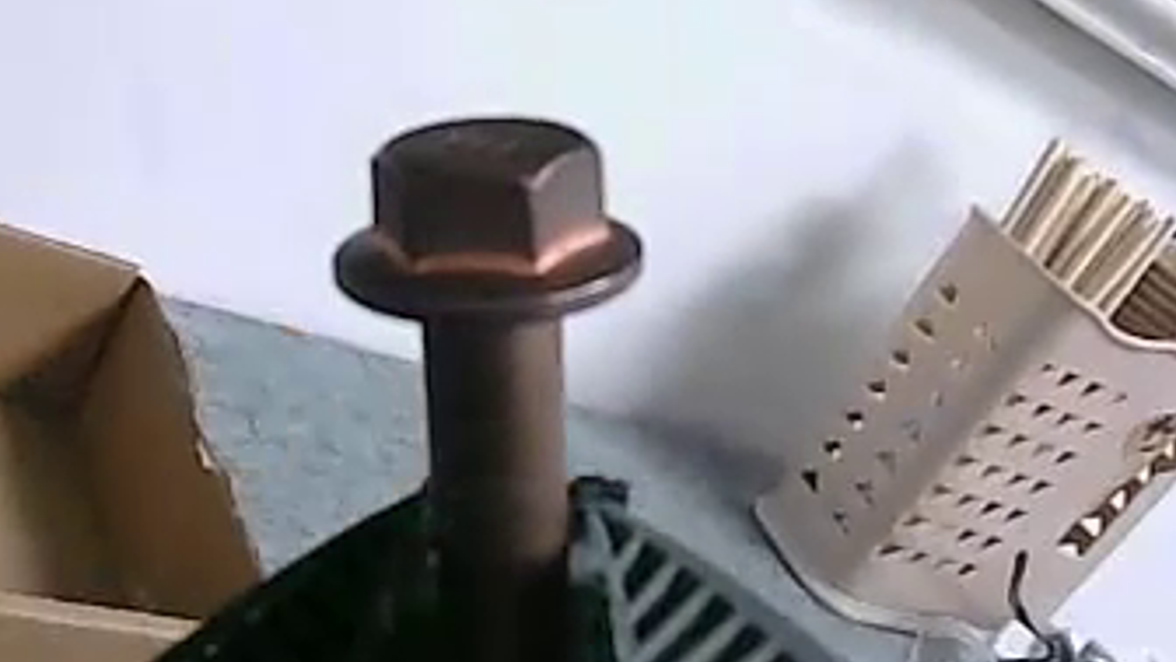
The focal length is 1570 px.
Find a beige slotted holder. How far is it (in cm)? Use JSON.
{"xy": [1037, 415], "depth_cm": 66.2}
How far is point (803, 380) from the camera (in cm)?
73.3
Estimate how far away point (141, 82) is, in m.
0.518
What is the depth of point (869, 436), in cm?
69.1
